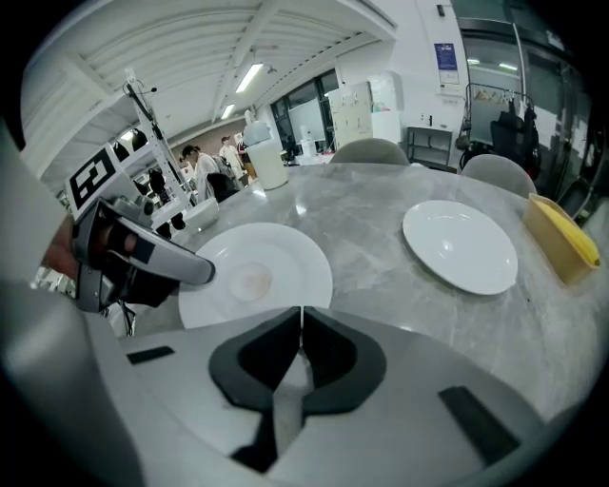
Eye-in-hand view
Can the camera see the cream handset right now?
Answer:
No.
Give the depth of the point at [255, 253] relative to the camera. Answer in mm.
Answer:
162 millimetres.
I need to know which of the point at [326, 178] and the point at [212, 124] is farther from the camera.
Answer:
The point at [212, 124].
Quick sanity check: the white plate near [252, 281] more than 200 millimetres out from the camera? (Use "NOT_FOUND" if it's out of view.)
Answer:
No.
